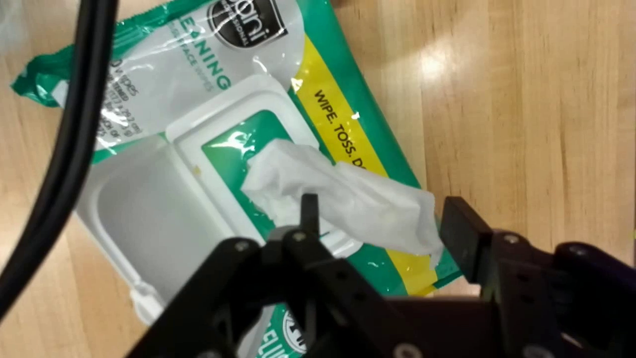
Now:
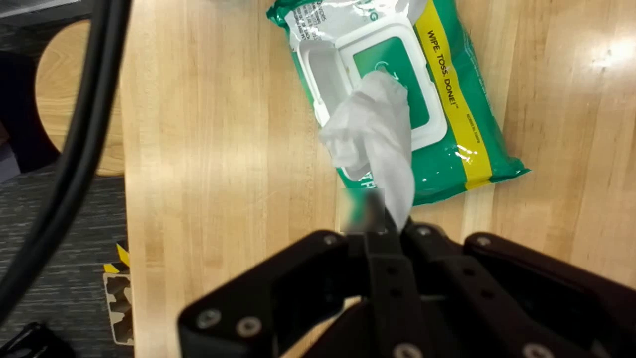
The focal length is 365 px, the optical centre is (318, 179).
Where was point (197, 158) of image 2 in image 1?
out of view
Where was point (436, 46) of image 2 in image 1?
[331, 114]
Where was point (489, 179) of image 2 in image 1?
[433, 284]
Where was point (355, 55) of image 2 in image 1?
[204, 147]
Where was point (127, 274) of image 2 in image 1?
out of view
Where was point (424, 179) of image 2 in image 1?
hidden
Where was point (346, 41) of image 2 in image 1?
[183, 128]
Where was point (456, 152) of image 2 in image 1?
[388, 263]
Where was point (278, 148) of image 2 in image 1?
[102, 299]
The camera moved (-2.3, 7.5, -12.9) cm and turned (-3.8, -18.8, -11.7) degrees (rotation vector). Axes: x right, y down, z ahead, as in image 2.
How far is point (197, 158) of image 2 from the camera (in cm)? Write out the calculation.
Match in image 1: out of view, so can't triangulate
Estimated depth ≈ 43.4 cm
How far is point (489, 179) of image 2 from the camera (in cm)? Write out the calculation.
Match in image 1: (433, 284)
Lens distortion: small
Without the rotation = (433, 284) rotated by (3.8, 18.8, 11.7) degrees = (554, 311)
Parallax in y = 311 - 179 = 132 px
Pixels from centre = 311 - 179 = 132 px
Depth = (focal length × move down - pixels from centre × move ahead) / parallax = (365 × 7.5 - 132 × (-12.9)) / 132 = (2737.5 - (-1702.8)) / 132 = 4440.3 / 132 = 33.6 cm
